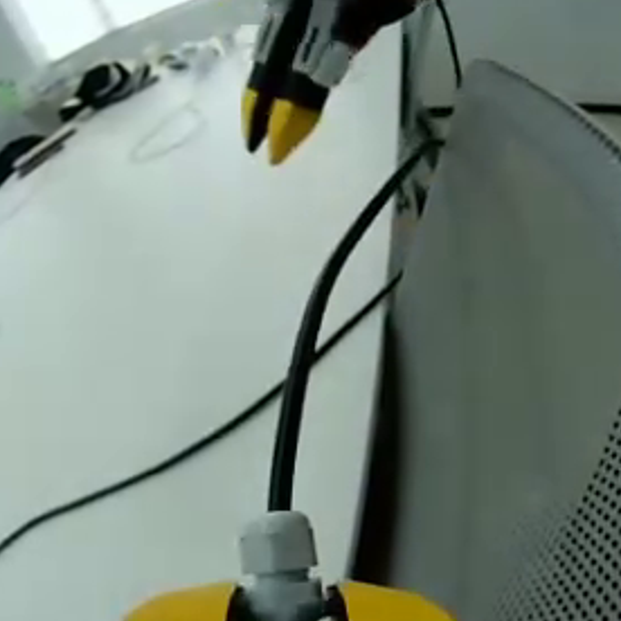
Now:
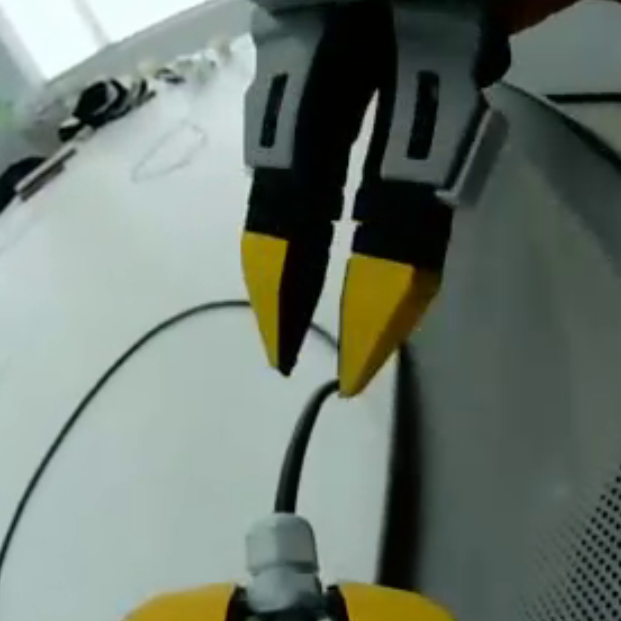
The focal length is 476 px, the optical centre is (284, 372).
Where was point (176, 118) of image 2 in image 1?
[178, 102]
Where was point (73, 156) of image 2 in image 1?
[72, 135]
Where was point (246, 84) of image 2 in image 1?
[246, 74]
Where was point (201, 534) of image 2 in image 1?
[181, 500]
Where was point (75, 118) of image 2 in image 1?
[77, 98]
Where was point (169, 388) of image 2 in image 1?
[157, 358]
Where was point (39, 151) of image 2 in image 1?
[39, 130]
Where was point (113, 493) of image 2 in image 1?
[96, 460]
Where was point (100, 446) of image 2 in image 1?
[85, 414]
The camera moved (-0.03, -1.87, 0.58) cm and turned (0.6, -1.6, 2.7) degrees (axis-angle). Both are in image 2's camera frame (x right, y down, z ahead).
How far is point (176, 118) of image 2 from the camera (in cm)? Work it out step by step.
Same point in image 1: (178, 102)
Lens distortion: too large to triangulate
Depth ≈ 105.5 cm
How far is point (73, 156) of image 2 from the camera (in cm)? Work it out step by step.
Same point in image 1: (72, 135)
Lens distortion: too large to triangulate
Depth ≈ 125.9 cm
